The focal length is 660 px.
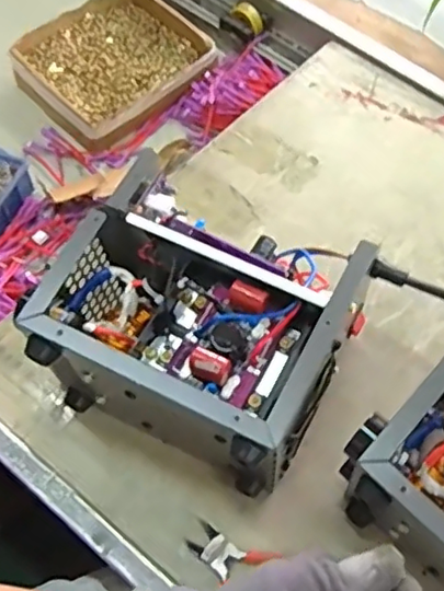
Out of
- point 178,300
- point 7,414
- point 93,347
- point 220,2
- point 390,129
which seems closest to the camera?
point 93,347

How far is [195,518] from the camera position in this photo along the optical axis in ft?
1.822

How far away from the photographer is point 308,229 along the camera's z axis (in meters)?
0.699

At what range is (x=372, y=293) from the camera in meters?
0.652

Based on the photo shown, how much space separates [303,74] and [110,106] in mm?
248

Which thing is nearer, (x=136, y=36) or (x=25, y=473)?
(x=25, y=473)

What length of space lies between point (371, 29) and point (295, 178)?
277 millimetres

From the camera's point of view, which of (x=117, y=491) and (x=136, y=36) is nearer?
(x=117, y=491)

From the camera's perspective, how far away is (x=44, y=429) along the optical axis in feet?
1.978

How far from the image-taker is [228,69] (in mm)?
879

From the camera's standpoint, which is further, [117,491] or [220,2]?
[220,2]

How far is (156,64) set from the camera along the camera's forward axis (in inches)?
35.16

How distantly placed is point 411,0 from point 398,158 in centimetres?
24.2

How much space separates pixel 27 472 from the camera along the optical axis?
57.9 cm

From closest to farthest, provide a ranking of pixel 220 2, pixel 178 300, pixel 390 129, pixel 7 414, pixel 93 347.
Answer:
pixel 93 347
pixel 178 300
pixel 7 414
pixel 390 129
pixel 220 2

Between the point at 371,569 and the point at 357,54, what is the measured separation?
676 millimetres

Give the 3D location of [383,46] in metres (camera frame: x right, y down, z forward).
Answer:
(0.209, -0.322, 0.839)

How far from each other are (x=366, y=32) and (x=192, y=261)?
50.7 cm

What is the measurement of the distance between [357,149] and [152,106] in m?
0.276

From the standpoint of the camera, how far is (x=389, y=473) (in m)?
0.418

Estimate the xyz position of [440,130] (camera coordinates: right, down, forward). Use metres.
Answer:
(0.261, -0.197, 0.767)

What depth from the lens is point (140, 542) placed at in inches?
21.58

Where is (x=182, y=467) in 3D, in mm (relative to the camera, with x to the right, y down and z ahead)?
(-34, 153, 585)
